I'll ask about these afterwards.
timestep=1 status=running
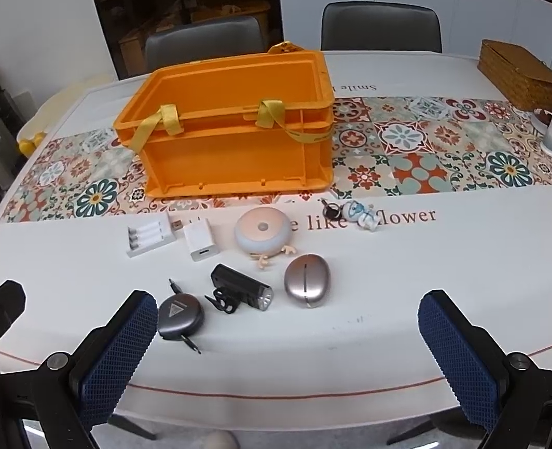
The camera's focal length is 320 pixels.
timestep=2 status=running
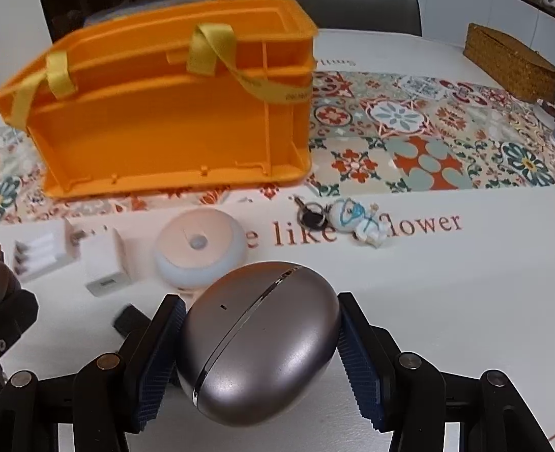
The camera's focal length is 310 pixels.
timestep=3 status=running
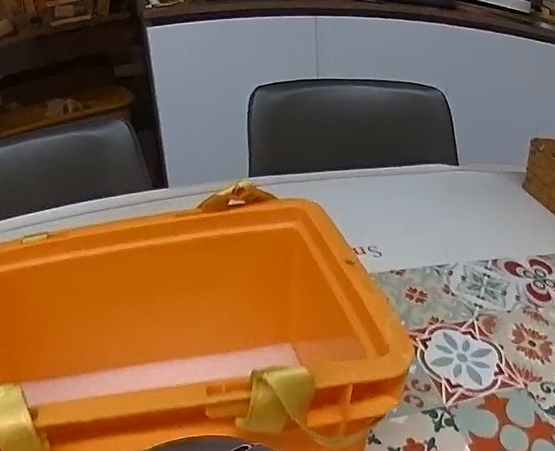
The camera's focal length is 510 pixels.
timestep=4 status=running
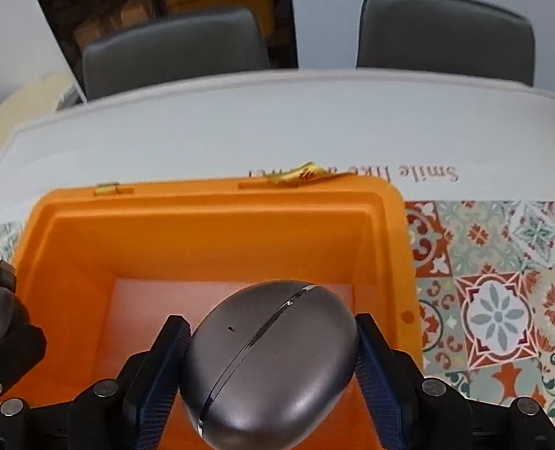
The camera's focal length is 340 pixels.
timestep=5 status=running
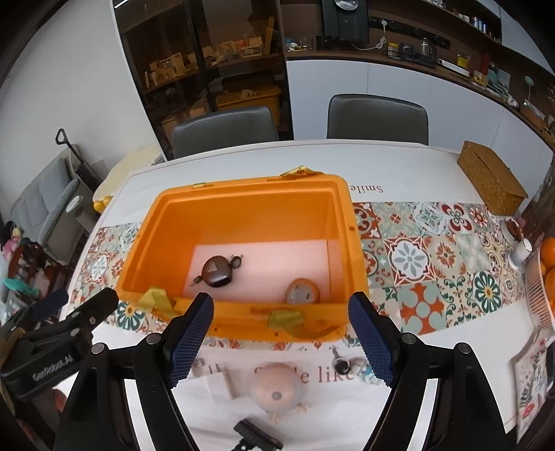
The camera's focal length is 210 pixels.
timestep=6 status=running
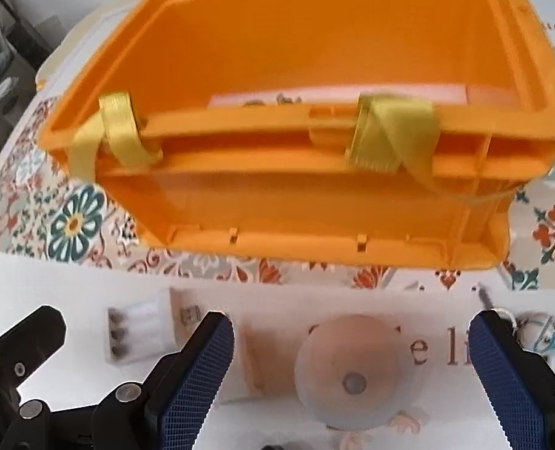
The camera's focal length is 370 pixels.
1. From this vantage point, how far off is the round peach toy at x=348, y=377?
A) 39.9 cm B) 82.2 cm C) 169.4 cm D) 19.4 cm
D
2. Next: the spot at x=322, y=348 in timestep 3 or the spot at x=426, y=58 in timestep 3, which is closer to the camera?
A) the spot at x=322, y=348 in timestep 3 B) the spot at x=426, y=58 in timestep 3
A
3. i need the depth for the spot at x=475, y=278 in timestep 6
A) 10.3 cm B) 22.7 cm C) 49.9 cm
B
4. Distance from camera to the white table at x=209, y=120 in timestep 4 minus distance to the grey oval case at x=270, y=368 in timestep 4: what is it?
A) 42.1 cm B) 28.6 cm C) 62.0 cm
A
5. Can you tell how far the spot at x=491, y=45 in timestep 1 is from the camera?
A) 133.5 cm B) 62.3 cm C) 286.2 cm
B
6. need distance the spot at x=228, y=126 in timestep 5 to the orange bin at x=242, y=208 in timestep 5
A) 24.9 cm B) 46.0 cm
B
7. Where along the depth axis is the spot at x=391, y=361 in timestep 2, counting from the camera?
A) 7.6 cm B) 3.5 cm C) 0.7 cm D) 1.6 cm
A
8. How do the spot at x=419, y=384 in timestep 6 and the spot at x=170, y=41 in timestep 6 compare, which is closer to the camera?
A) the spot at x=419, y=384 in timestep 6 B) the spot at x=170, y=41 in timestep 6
A
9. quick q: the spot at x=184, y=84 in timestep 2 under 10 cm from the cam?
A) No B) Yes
A
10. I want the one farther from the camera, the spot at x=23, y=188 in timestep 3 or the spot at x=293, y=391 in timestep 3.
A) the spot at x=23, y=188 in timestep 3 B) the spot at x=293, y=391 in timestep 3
A
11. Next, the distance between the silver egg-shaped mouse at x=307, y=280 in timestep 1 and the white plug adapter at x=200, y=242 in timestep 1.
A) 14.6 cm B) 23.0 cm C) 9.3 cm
A
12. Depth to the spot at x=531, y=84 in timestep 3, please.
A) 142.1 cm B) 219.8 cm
A
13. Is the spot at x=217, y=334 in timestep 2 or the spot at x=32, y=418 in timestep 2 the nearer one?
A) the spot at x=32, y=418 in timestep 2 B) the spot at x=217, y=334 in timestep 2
A
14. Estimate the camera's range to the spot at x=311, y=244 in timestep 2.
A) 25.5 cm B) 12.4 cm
A
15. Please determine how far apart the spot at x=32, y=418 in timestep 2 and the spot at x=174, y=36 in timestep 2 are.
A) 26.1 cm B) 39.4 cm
B
